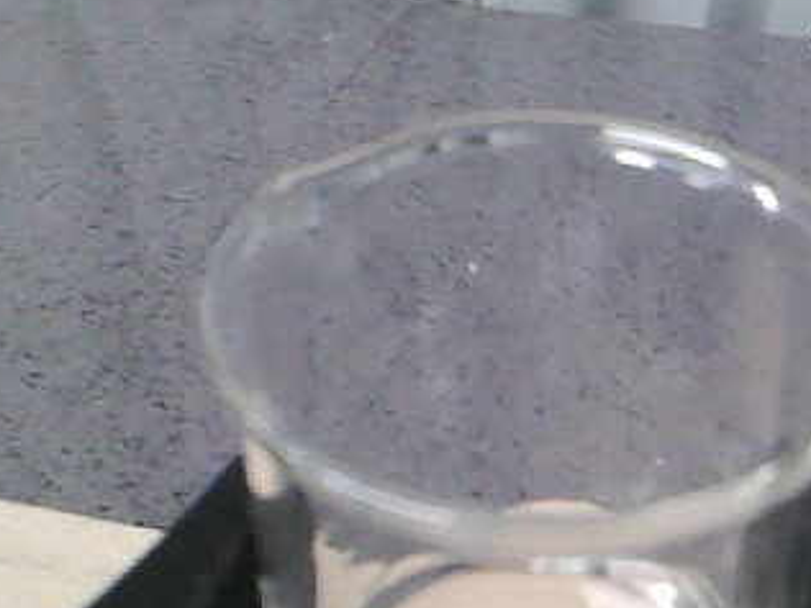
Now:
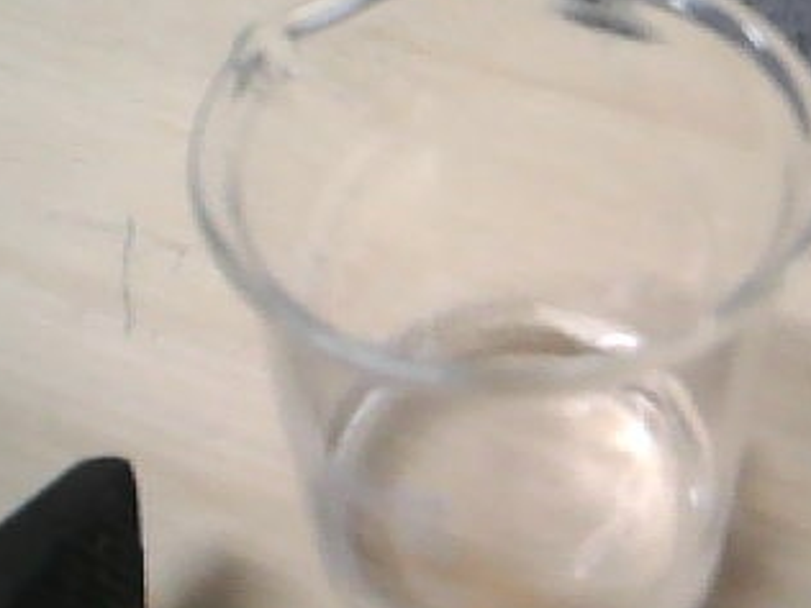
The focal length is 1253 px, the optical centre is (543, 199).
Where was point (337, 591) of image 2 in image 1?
out of view
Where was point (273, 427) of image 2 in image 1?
out of view
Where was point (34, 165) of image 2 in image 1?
out of view
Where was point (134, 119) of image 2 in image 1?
out of view
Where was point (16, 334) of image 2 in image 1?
out of view
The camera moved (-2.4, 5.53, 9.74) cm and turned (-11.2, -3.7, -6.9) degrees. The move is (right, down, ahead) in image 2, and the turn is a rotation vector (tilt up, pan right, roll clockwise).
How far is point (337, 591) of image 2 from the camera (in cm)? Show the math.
Match in image 1: out of view, so can't triangulate
Depth ≈ 13.5 cm
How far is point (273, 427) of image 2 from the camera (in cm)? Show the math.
Match in image 1: out of view, so can't triangulate
Depth ≈ 14.9 cm
